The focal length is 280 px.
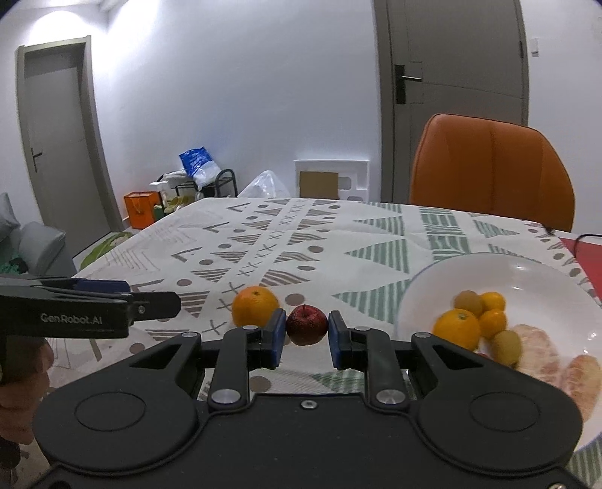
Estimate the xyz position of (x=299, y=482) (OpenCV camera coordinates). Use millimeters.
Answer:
(-2, 38, 34)

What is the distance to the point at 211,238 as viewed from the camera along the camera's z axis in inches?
15.39

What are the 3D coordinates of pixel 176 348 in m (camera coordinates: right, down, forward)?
(-0.043, 0.032, 0.079)

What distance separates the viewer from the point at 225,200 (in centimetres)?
54.1

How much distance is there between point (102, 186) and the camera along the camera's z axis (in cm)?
209.9

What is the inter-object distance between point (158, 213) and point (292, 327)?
232.6 cm

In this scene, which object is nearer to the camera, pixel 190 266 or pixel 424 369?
pixel 424 369

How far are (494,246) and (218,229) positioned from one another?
398mm

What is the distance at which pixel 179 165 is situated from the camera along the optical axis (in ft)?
6.599

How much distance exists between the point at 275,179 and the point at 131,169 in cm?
161.6

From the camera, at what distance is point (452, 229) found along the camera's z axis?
0.362 m

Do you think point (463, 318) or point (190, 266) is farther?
point (190, 266)

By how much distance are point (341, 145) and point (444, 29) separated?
96.4cm

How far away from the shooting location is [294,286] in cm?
27.5

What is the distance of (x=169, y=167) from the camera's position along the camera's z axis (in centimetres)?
205.2

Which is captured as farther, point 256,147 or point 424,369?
point 256,147

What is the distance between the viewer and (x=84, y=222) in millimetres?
2018

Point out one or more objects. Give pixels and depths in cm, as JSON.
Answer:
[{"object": "white bowl", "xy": [527, 271], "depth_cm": 21.1}, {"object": "orange chair", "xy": [489, 169], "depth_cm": 58.9}, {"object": "small red apple", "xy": [307, 324], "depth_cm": 12.0}, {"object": "loose orange", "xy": [255, 306], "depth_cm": 21.5}]
